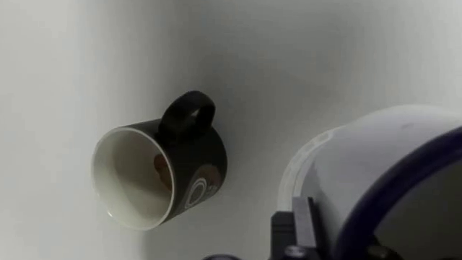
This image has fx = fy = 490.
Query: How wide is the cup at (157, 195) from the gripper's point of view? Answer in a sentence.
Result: The width across the cup at (157, 195) works out to 8.2 cm.
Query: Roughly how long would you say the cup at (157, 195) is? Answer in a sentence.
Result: The physical length of the cup at (157, 195) comes to roughly 12.0 cm.
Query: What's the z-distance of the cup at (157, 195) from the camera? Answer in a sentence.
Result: As far as I can tell, the cup at (157, 195) is 48.4 cm from the camera.
